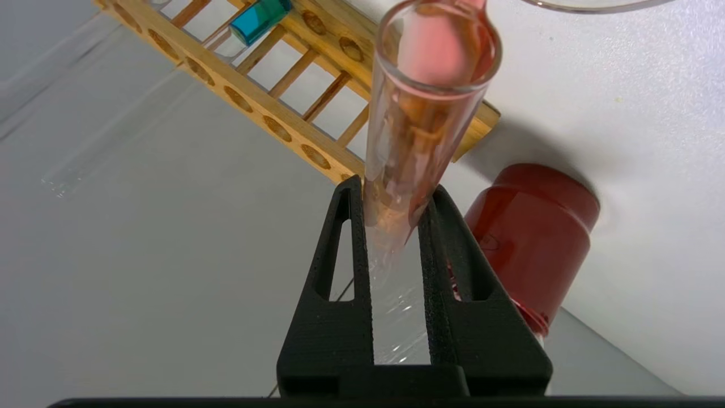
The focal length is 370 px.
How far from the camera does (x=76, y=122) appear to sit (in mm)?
413

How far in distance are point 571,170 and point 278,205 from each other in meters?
0.298

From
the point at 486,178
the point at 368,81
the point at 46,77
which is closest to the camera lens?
the point at 368,81

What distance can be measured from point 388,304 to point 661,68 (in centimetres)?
33.1

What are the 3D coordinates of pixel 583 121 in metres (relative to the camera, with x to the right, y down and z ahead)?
(0.118, -0.042, 0.191)

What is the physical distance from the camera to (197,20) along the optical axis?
399mm

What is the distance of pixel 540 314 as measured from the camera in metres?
0.207

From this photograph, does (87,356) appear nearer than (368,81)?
No

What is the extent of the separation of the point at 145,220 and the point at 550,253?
39.8 cm

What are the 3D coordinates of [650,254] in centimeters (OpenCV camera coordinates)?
(20.1, 3.7, 25.0)

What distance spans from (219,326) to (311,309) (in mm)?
359

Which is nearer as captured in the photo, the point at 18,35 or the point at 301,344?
the point at 301,344

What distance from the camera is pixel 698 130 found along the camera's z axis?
0.157 m

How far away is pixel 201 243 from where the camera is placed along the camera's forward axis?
40.6 cm

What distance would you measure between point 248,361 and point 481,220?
29.7 cm

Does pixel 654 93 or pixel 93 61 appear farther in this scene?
pixel 93 61

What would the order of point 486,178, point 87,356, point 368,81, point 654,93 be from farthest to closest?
1. point 87,356
2. point 486,178
3. point 368,81
4. point 654,93

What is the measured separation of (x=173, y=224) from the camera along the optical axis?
15.99 inches

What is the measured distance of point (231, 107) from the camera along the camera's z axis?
1.431 feet

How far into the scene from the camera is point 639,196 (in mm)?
210

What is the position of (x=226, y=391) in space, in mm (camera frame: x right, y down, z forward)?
(-139, 201, 383)

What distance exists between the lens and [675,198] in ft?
0.640

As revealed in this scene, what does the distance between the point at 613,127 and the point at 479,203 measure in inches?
3.60
